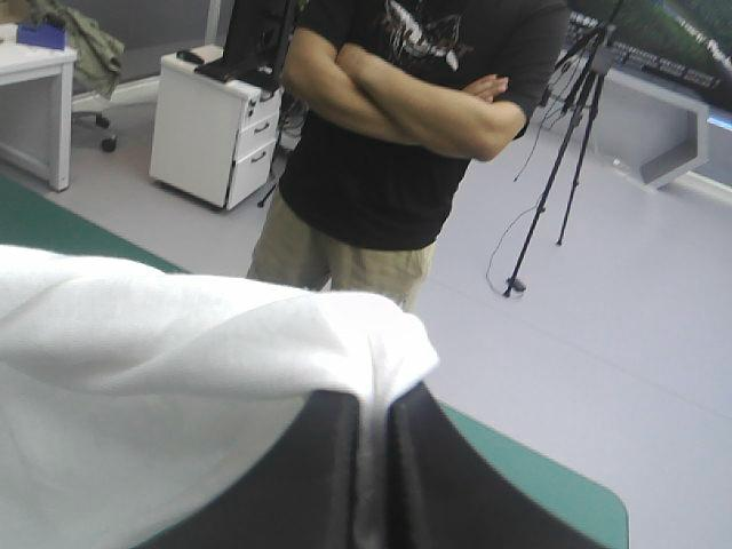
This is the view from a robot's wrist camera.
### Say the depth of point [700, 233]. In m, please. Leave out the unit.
4.10

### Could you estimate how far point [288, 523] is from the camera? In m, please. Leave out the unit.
0.06

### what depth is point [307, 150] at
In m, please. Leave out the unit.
1.09

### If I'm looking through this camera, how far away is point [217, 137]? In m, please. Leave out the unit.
2.44

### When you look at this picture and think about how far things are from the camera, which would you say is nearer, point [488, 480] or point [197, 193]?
point [488, 480]

